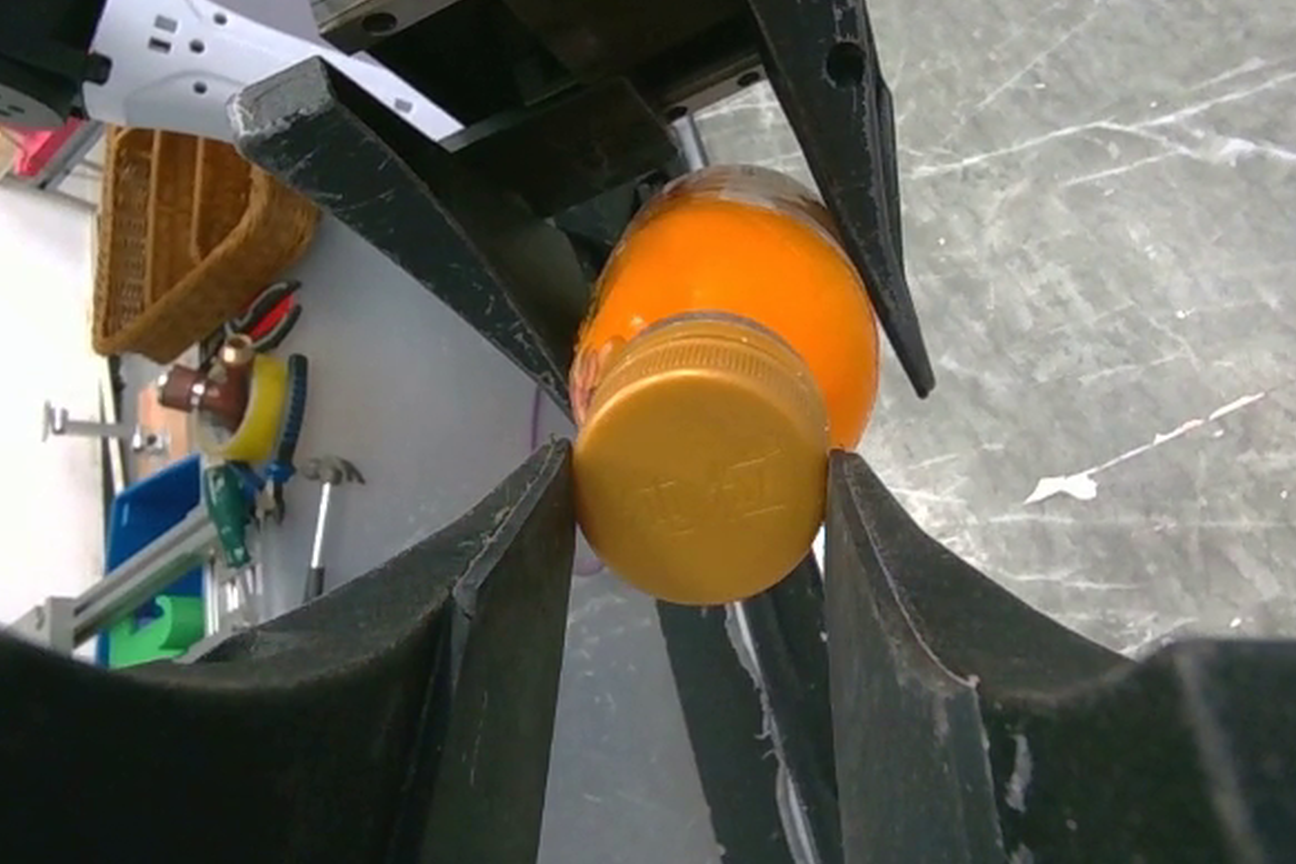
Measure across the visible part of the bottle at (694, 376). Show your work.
Physical span ≈ 5.5 cm
Opposite edges: (578, 336), (860, 434)
Apparent span = √((860 - 578)² + (434 - 336)²) = 299 px
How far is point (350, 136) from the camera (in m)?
0.169
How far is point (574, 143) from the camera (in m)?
0.215
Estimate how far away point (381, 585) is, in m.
0.092
